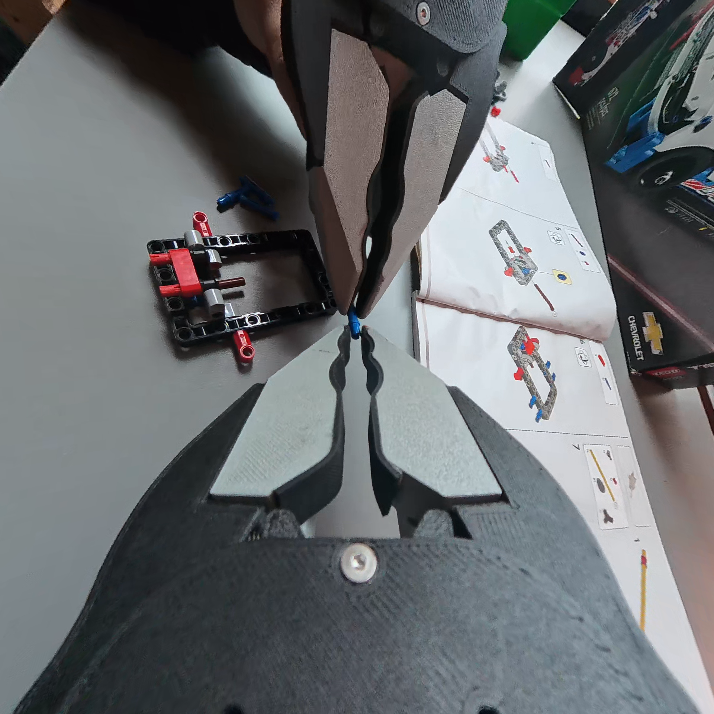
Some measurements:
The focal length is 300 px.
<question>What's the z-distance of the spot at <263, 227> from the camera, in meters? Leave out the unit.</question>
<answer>0.185</answer>
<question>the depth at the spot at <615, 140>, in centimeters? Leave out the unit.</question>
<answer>35.6</answer>
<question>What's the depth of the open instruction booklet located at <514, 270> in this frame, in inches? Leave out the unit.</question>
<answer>9.8</answer>
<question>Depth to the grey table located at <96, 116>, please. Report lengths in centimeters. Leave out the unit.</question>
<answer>16.9</answer>
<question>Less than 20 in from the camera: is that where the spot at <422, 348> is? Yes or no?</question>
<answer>yes</answer>
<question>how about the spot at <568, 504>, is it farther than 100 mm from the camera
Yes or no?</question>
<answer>no</answer>
